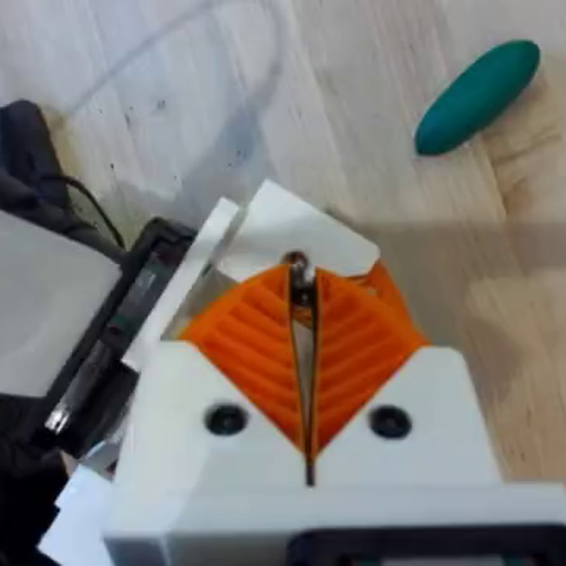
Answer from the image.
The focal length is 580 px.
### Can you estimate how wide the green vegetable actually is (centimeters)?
3.4 cm

